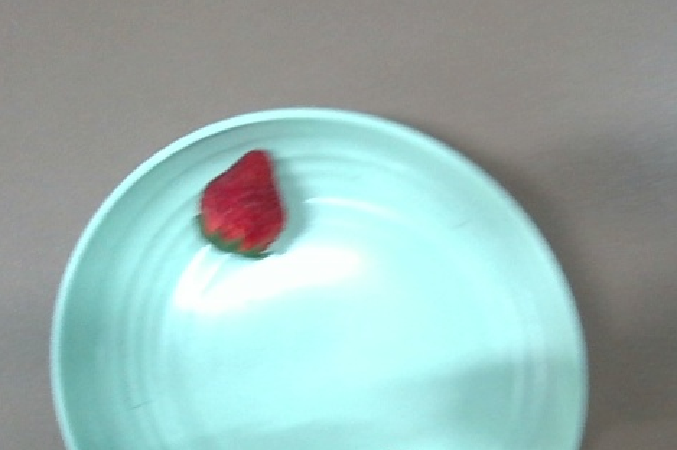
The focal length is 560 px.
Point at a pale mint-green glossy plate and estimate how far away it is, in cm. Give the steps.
Pixel: (407, 322)
Endpoints: (52, 334), (576, 316)
Size in the image = √((576 - 52)² + (334 - 316)²) = 524 px
Actual size ≈ 19.2 cm
Distance = focal length × actual size / size in the image = 560 × 19.2 / 524 = 20.5 cm
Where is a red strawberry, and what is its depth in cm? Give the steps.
Pixel: (241, 218)
Endpoints: (229, 168), (251, 256)
Size in the image = √((251 - 229)² + (256 - 168)²) = 91 px
Actual size ≈ 3.3 cm
Distance = focal length × actual size / size in the image = 560 × 3.3 / 91 = 20.3 cm
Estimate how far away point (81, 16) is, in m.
0.216
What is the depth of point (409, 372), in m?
0.223
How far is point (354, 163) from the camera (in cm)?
20.5
